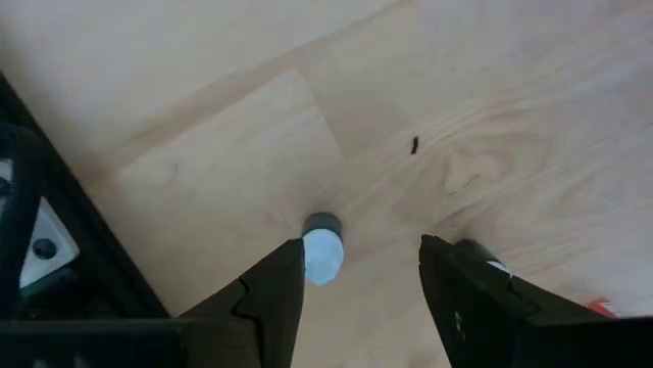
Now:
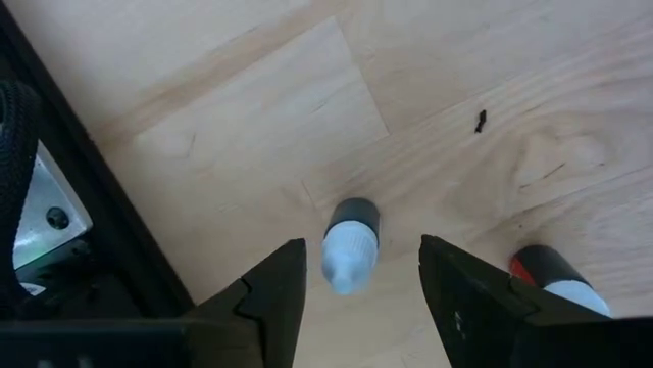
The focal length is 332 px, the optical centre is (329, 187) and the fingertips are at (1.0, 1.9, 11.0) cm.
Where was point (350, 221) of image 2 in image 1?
[320, 229]
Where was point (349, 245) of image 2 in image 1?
[319, 249]
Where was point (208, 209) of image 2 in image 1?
[188, 230]
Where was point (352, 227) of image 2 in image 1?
[322, 234]
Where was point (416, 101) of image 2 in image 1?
[365, 132]
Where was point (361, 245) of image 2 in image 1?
[329, 249]
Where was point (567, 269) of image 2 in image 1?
[490, 257]
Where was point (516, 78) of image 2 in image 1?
[437, 112]
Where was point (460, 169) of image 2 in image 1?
[403, 183]
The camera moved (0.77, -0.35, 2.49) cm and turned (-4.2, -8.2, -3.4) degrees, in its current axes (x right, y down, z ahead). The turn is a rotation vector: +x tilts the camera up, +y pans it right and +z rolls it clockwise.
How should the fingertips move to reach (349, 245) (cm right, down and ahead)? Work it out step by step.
Match in image 1: (319, 249)
Lens distortion: small
Corrected for the turn = (319, 249) rotated by (4.2, 8.2, 3.4) degrees = (364, 225)
Parallax in y = 225 − 245 = -20 px
Pixels from centre = 225 − 187 = 38 px
Depth = (focal length × move down − pixels from centre × move ahead) / parallax = (332 × (-0.35) − 38 × 2.49) / (-20) = (-116.2 − 94.62) / (-20) = -210.82 / (-20) = 10.5 cm
Right of the camera = (x − centre x) × depth / focal length = (349 − 329) × 10.5 / 332 = 0.6 cm
Down from the camera = (y − centre y) × depth / focal length = (245 − 187) × 10.5 / 332 = 1.8 cm
From the fingertips = (right, down, depth) − fingertips = (0.6, 1.8, 10.5) − (1.0, 1.9, 11.0) = (-0.4, -0.1, -0.5) cm
Between the fingers? yes
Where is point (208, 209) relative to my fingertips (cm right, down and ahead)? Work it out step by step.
Match in image 1: (188, 230)
Lens distortion: small
Corrected for the turn = (188, 230) rotated by (4.2, 8.2, 3.4) degrees = (240, 197)
Parallax in x = 240 − 208 = 32 px
Pixels from centre = 240 − 329 = -89 px
Depth = (focal length × move right − pixels from centre × move ahead) / parallax = (332 × 0.77 − (-89) × 2.49) / 32 = (255.64 − (-221.61)) / 32 = 477.25 / 32 = 14.9 cm
Right of the camera = (x − centre x) × depth / focal length = (208 − 329) × 14.9 / 332 = -5.4 cm
Down from the camera = (y − centre y) × depth / focal length = (209 − 187) × 14.9 / 332 = 1.0 cm
From the fingertips = (right, down, depth) − fingertips = (-5.4, 1.0, 14.9) − (1.0, 1.9, 11.0) = (-6.4, -0.9, 3.9) cm
Between the fingers? no
